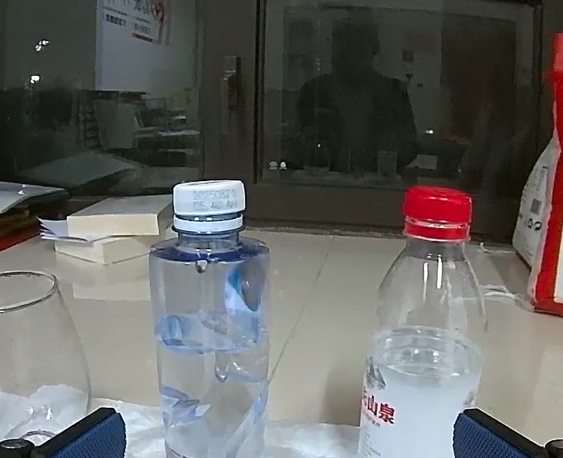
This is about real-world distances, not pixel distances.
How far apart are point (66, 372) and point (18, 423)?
43 mm

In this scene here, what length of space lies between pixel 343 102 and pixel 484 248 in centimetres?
37.7

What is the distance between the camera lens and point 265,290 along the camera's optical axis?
23.6 centimetres

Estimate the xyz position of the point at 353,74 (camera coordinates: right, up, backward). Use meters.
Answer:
(0.134, 0.295, -0.938)

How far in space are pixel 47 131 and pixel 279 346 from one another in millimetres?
893

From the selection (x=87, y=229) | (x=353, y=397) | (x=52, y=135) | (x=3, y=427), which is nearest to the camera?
(x=3, y=427)

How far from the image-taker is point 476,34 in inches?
34.50

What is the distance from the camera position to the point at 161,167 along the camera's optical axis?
1.060 meters

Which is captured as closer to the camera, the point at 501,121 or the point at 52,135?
the point at 501,121

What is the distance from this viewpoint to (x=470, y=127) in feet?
3.021

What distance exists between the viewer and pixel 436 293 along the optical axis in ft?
0.749

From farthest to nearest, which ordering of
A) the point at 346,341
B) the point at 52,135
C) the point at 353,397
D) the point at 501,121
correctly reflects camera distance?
the point at 52,135 → the point at 501,121 → the point at 346,341 → the point at 353,397

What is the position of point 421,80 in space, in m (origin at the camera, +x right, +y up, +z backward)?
(0.260, 0.283, -0.918)

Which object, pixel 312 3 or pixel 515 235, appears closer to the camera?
pixel 515 235

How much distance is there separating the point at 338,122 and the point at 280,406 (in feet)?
2.248

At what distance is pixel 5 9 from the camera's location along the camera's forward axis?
1.060 m

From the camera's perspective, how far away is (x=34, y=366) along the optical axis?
25.1cm

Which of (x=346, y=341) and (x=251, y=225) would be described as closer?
(x=346, y=341)

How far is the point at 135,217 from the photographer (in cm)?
79.8

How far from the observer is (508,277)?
0.719 meters

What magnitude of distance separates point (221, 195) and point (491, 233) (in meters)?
0.828

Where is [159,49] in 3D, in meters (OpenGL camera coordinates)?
(-0.252, 0.377, -1.007)

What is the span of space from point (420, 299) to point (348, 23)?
31.90 inches
